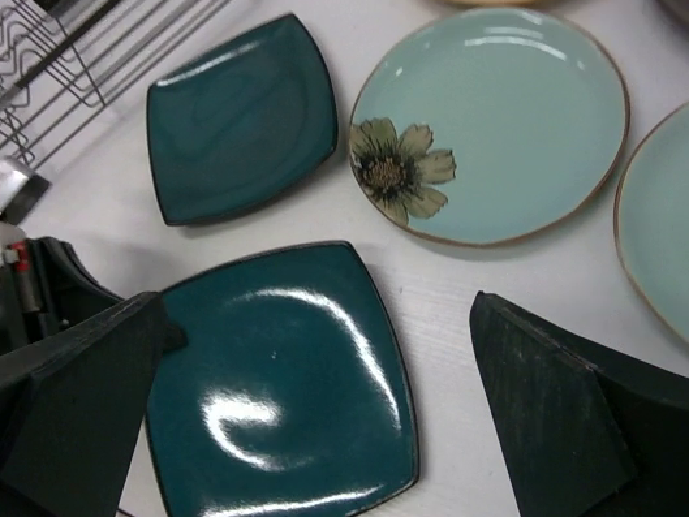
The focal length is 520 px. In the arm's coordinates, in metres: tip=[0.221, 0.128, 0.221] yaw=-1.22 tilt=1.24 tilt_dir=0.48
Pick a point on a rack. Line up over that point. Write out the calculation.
Rack: at (39, 70)
Spot straight below the gripper: (438, 373)
Offset right in the image ≈ -0.305 m
Offset up in the image ≈ 0.258 m
Image right, in the arm's axes = (cos(yaw), sin(yaw)) = (cos(-1.22), sin(-1.22)) = (0.344, -0.939)
Image up, in the arm's axes = (-sin(yaw), cos(yaw)) = (0.939, 0.344)
Move = offset right × image right + offset up × image up = -0.305 × (0.344, -0.939) + 0.258 × (0.939, 0.344) = (0.137, 0.375) m
Goal = tip + move = (0.221, 0.128) + (0.137, 0.375) = (0.358, 0.503) m
Length of the move = √(0.137² + 0.375²) = 0.399 m
Lined up before moving (within 0.02 m)? 0.399 ≥ 0.02, so no
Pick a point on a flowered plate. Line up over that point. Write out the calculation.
Flowered plate: at (674, 207)
Spot straight below the gripper: (438, 373)
Offset right in the image ≈ 0.156 m
Offset up in the image ≈ 0.093 m
Image right, in the arm's axes = (cos(yaw), sin(yaw)) = (cos(-1.22), sin(-1.22)) = (0.344, -0.939)
Image up, in the arm's axes = (-sin(yaw), cos(yaw)) = (0.939, 0.344)
Move = offset right × image right + offset up × image up = 0.156 × (0.344, -0.939) + 0.093 × (0.939, 0.344) = (0.141, -0.114) m
Goal = tip + move = (0.221, 0.128) + (0.141, -0.114) = (0.362, 0.014) m
Length of the move = √(0.141² + (-0.114)²) = 0.181 m
Lined up before moving (within 0.02 m)? 0.181 ≥ 0.02, so no
